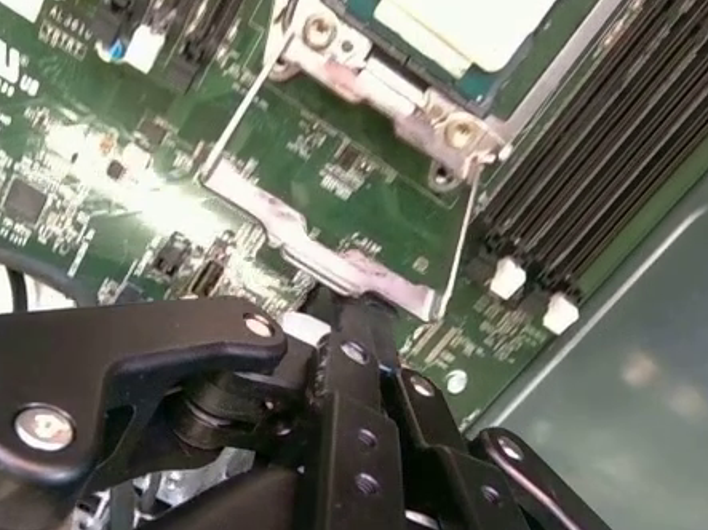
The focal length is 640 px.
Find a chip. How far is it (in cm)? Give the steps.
Position in the image: (24, 200)
Edge pixels: (7, 194), (43, 211)
Apparent size = sqrt((43 - 7)^2 + (211 - 194)^2) = 40 px
Physical size: about 1.1 cm
Depth = focal length * physical size / apparent size = 640 * 1.1 / 40 = 17.6 cm
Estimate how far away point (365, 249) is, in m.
0.194
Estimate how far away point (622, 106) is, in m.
0.172
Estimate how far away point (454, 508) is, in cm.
9.1
